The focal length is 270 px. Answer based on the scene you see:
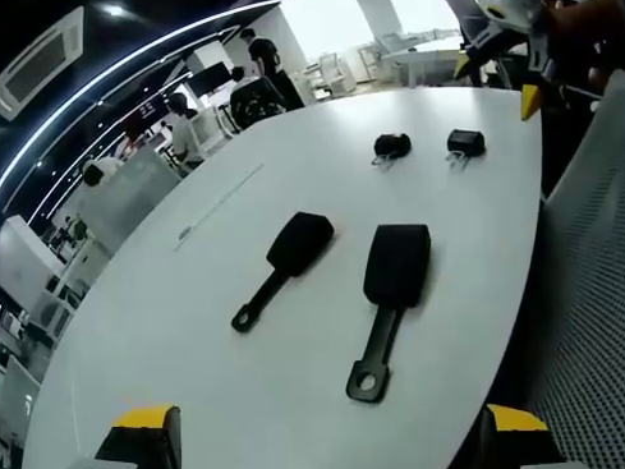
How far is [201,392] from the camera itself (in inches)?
8.87

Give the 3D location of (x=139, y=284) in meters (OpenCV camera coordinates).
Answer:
(-0.362, 0.089, 0.476)

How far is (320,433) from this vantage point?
156 mm

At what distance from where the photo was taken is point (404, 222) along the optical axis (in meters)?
0.275

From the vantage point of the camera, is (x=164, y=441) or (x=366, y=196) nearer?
(x=164, y=441)

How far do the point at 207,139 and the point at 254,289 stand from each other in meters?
3.083

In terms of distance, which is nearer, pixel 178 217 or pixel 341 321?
pixel 341 321

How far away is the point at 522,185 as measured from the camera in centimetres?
24.0

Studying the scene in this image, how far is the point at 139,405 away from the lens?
24.4cm

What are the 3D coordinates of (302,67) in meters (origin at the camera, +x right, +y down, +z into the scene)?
(-0.226, -3.100, 4.286)

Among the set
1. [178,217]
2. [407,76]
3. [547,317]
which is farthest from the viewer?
[407,76]

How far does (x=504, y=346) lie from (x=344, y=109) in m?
0.688

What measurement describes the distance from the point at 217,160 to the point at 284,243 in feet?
2.258

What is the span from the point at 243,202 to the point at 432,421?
0.449m

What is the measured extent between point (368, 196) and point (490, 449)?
0.307m

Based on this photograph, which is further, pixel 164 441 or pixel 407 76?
pixel 407 76

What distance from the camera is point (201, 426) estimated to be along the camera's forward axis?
0.196 meters

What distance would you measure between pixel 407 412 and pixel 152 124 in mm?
5823

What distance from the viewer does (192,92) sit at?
3.686 metres

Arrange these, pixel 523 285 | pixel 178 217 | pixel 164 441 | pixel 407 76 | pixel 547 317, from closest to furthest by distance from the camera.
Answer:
pixel 164 441 → pixel 547 317 → pixel 523 285 → pixel 178 217 → pixel 407 76

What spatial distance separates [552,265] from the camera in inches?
6.61

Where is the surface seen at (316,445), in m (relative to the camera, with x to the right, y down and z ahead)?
(0.001, 0.149, 0.150)

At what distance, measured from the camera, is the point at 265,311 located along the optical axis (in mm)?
270
